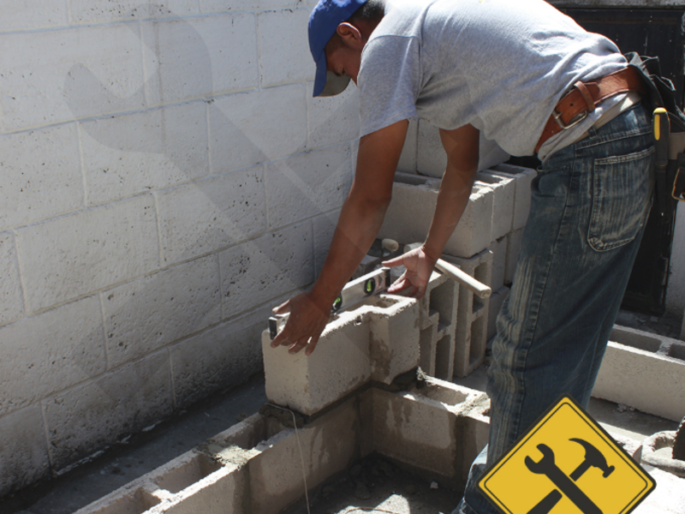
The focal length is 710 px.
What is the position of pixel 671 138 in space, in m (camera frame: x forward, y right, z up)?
(1.89, 0.87, 0.31)

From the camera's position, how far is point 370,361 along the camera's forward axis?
2951 millimetres

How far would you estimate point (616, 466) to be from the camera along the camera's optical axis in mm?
1561

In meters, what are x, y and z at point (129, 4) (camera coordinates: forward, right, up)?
(2.89, -0.86, 1.02)

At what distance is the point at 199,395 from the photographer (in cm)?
355

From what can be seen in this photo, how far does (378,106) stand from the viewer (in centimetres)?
185

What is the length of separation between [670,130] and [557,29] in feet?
1.34

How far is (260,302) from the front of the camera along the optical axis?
3727 mm

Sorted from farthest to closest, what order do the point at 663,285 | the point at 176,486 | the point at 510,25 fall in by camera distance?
the point at 663,285 > the point at 176,486 > the point at 510,25

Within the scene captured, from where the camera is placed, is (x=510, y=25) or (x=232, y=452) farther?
(x=232, y=452)

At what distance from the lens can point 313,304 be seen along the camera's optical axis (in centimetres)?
201

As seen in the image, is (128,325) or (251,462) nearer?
(251,462)

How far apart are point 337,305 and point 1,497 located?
5.08ft

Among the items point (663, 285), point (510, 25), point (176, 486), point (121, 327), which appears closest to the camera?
point (510, 25)

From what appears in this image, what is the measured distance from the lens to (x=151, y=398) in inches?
131

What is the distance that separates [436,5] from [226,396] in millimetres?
2371

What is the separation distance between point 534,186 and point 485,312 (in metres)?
2.07

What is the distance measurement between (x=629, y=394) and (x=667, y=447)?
0.53 m

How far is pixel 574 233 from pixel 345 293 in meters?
1.13

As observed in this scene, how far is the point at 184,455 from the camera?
2.55m

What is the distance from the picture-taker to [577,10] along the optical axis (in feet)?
13.8

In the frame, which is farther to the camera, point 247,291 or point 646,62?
point 247,291

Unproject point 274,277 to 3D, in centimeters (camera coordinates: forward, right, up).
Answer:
(377, -36, -11)
